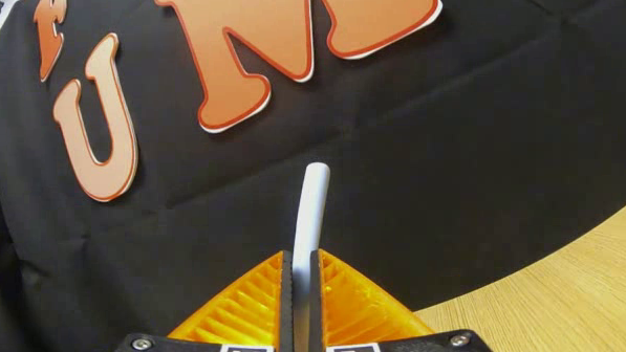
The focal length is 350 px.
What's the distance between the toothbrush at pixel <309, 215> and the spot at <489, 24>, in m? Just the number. 0.335
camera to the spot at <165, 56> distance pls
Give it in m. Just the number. 0.466
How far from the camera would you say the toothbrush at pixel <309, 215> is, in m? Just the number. 0.159
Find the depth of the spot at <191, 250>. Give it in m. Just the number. 0.504
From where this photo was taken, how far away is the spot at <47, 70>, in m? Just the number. 0.613
